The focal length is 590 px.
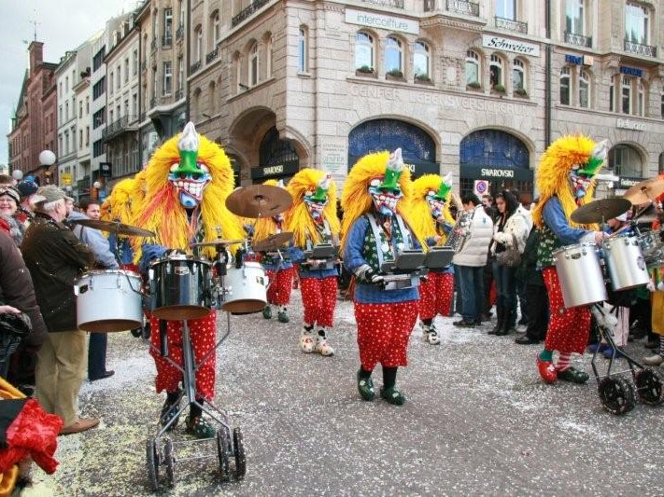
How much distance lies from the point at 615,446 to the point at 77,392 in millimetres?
3829

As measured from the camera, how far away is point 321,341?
269 inches

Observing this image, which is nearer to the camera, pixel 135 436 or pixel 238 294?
pixel 238 294

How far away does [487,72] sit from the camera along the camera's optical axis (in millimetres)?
21195

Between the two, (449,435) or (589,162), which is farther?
(589,162)

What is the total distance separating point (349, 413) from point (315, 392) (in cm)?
68

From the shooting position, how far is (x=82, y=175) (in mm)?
52476

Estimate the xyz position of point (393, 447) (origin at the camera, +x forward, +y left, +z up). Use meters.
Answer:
(3.94, -0.41, -1.33)

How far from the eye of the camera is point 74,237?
4272 millimetres

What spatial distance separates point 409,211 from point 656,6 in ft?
83.5

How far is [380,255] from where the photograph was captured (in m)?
4.95

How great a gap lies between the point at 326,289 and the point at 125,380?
2.42 metres

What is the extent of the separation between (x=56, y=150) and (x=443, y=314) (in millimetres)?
62047

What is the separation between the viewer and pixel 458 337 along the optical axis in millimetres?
7792

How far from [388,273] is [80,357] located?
2.42m

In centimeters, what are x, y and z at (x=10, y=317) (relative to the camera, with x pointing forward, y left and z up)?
(301, 161, -35)

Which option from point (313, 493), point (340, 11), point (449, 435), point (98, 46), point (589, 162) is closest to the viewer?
point (313, 493)

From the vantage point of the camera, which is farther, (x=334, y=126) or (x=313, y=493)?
(x=334, y=126)

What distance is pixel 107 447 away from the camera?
13.3 ft

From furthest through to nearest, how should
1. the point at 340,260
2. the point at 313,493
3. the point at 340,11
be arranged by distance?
the point at 340,11 > the point at 340,260 > the point at 313,493

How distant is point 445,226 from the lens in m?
8.25

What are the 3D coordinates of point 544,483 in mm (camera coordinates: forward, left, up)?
(3381, -1232, -1361)

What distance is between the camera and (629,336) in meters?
7.58
